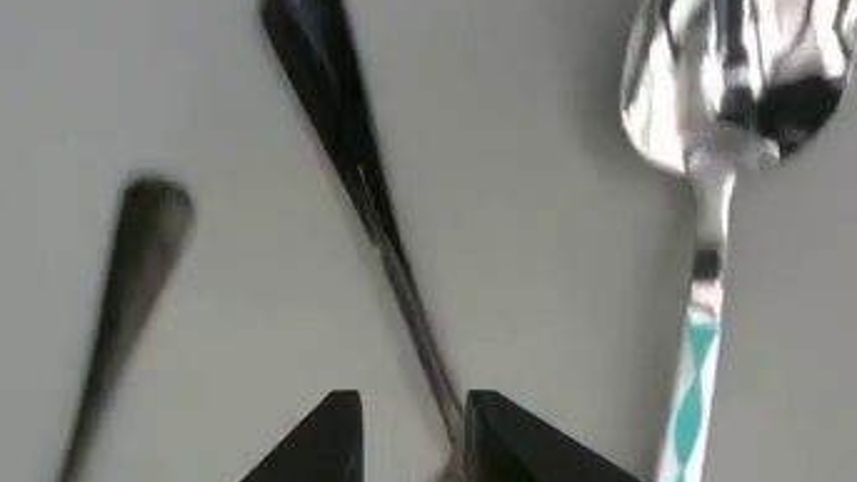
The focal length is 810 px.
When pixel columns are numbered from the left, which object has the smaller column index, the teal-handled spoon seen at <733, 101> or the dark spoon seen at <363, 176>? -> the dark spoon
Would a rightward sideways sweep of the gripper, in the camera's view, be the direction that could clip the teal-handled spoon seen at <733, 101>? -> yes
